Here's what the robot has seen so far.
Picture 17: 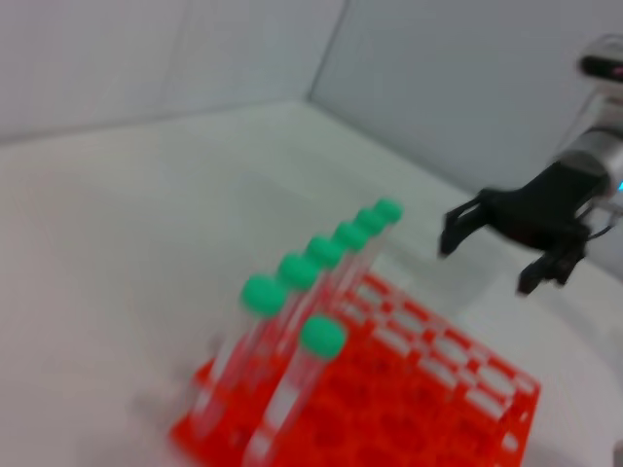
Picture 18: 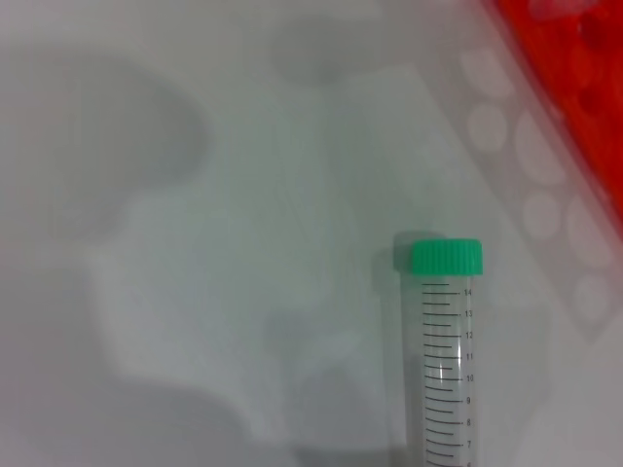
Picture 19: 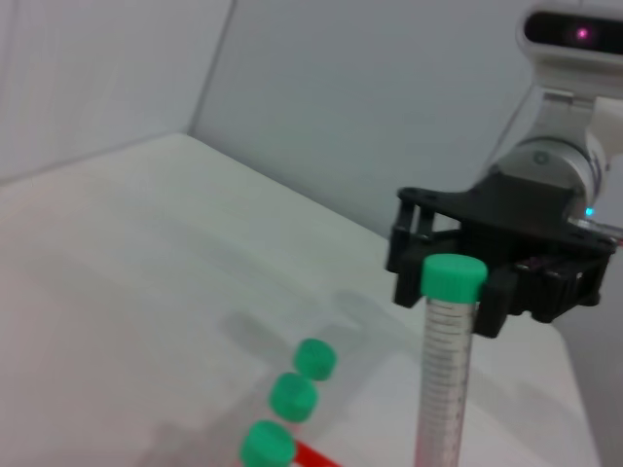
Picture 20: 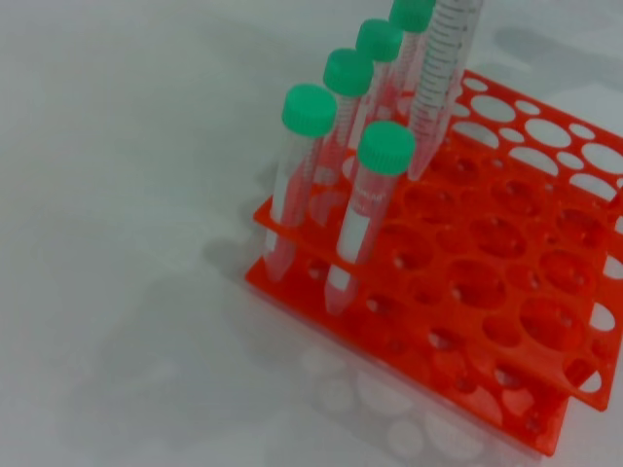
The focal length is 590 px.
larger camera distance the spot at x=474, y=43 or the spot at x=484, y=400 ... the spot at x=474, y=43
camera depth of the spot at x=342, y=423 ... 262mm
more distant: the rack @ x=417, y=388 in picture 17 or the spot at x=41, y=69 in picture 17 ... the spot at x=41, y=69 in picture 17
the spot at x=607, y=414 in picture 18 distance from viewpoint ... 205mm
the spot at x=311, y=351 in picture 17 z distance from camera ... 261mm
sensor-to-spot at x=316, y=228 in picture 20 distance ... 271mm
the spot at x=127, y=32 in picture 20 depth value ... 438mm
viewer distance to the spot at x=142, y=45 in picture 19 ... 610mm
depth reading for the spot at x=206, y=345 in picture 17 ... 392mm
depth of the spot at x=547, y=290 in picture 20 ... 273mm
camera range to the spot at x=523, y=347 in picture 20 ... 243mm
